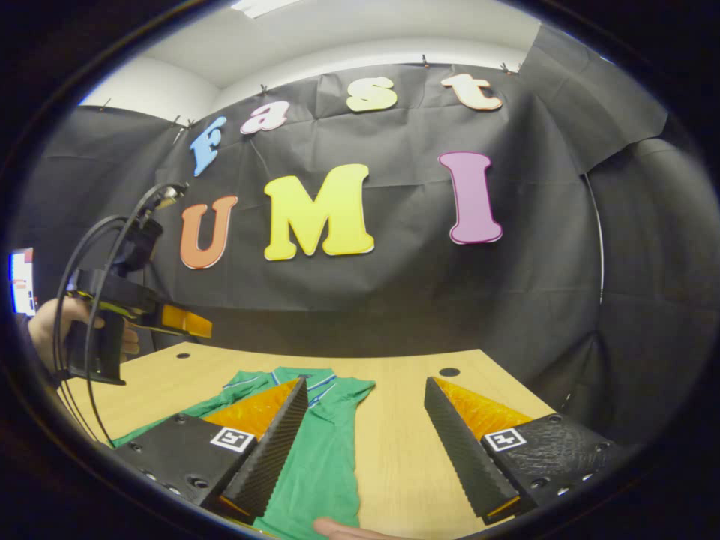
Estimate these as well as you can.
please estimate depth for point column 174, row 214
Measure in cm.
Looking through the camera, point column 174, row 214 is about 83.6cm away.
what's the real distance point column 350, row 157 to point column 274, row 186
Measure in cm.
The distance separating point column 350, row 157 and point column 274, row 186 is roughly 27.9cm.
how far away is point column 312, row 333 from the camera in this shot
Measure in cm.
The estimated depth of point column 312, row 333 from the camera is 68.8cm.
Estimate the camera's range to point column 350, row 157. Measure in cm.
Along the camera's viewing axis, point column 350, row 157 is 70.7cm out.
